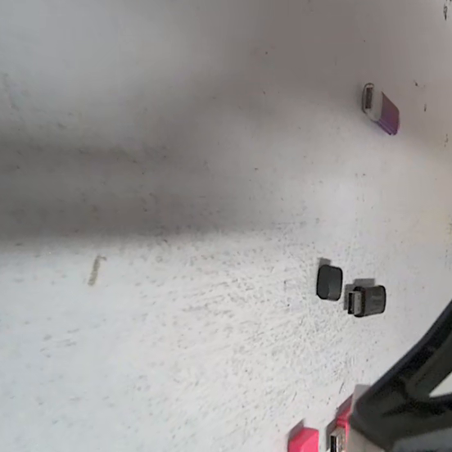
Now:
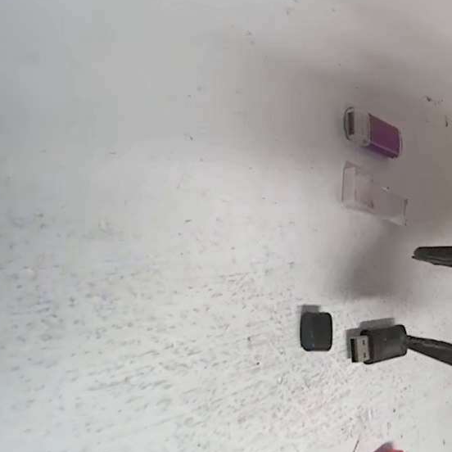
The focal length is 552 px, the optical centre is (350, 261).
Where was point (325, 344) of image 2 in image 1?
[335, 294]
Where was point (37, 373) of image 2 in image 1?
[150, 291]
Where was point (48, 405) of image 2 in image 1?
[155, 320]
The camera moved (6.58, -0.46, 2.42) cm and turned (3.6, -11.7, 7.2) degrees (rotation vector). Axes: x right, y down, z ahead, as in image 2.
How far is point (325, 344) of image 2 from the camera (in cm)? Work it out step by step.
Match in image 1: (335, 294)
Lens distortion: small, but non-square pixels can throw off triangulation
Depth by eye ≈ 25.8 cm
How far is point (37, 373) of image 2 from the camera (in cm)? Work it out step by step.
Match in image 1: (150, 291)
Lens distortion: small, but non-square pixels can throw off triangulation
Depth by eye ≈ 15.9 cm
